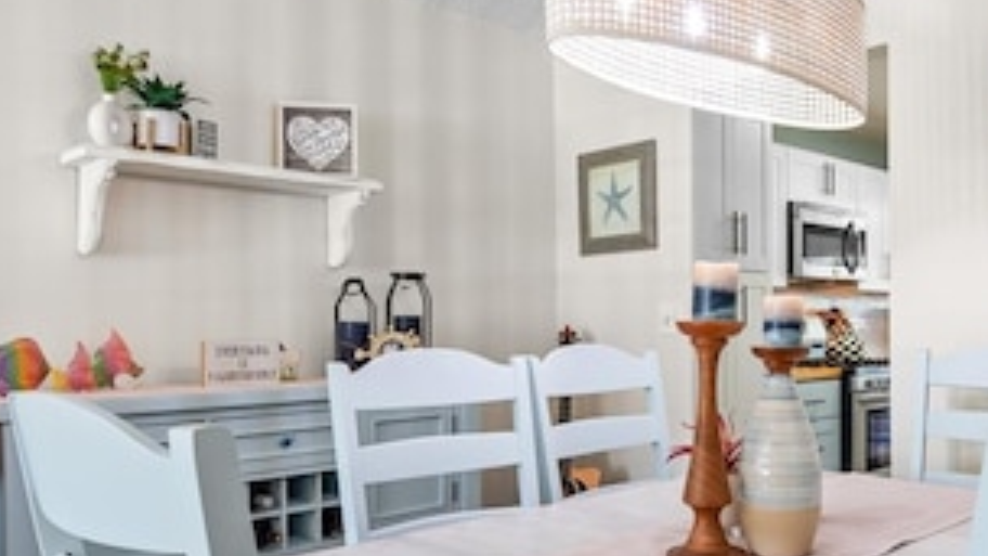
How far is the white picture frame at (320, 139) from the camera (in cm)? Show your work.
Endpoints: (275, 138), (356, 138)
Actual size ≈ 25.9 cm
Apparent size = 356 − 275 = 81 px
Focal length ≈ 910 px
Distance from the camera = focal length × actual size ÷ apparent size = 910 × 25.9 ÷ 81 = 291.0 cm
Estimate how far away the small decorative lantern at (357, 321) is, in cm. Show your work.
Endpoints: (354, 275), (354, 367)
Actual size ≈ 31.2 cm
Apparent size = 367 − 275 = 92 px
Distance from the camera = focal length × actual size ÷ apparent size = 910 × 31.2 ÷ 92 = 308.6 cm
